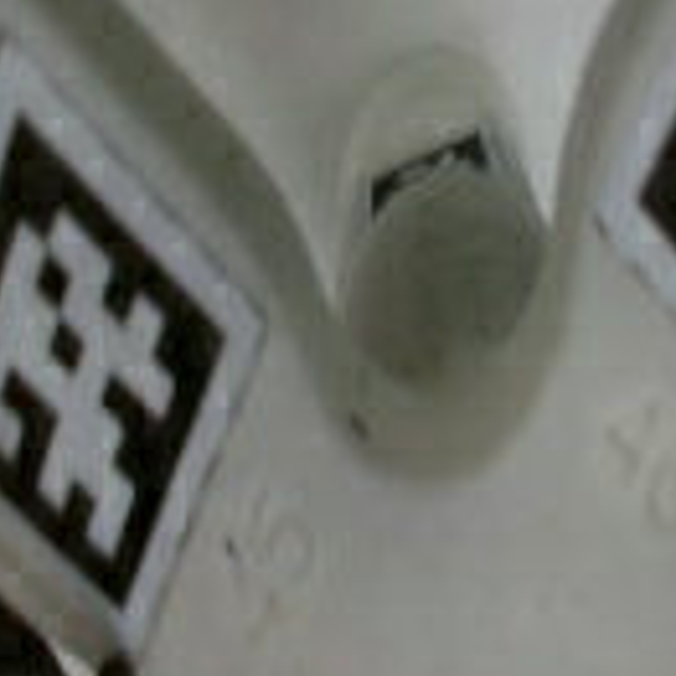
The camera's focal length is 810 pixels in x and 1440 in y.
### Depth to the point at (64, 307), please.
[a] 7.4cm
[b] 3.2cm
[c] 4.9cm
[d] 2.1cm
[a] 7.4cm

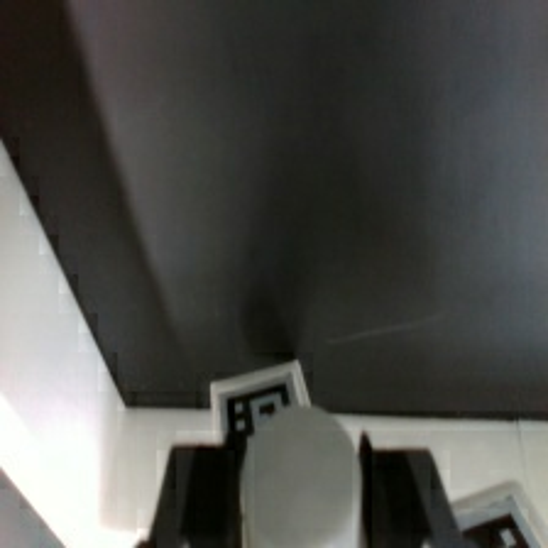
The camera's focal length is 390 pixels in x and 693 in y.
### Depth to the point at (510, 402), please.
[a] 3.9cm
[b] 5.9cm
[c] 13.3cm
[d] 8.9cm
[c] 13.3cm

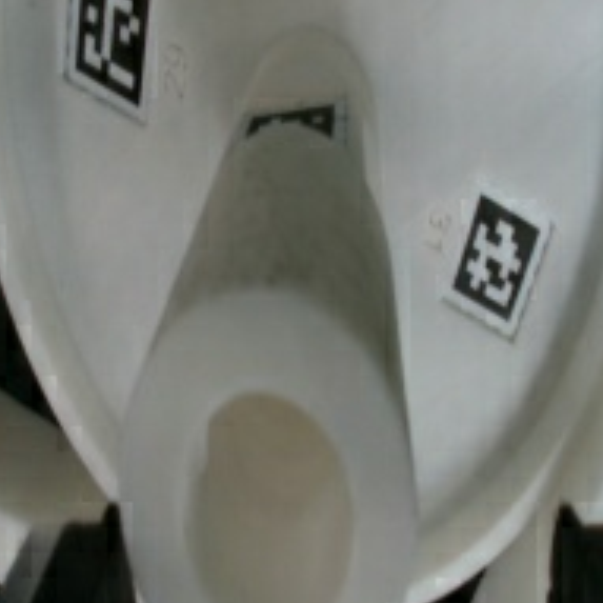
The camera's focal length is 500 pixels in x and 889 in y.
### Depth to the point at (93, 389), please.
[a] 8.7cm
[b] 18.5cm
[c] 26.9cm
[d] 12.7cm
[b] 18.5cm

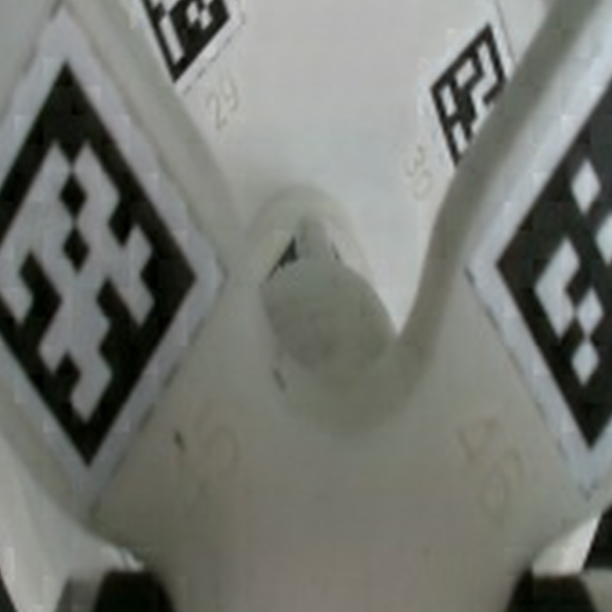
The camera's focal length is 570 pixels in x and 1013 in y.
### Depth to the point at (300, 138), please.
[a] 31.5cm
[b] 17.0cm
[b] 17.0cm

